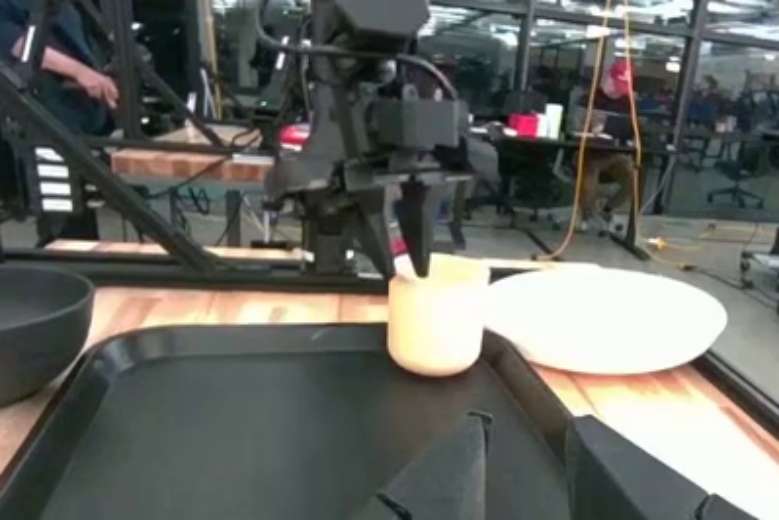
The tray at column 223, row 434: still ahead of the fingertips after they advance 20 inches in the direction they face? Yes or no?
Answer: no
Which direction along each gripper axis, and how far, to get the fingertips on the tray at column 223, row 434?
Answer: left by 7.3 inches / down by 6.1 inches / forward by 11.4 inches
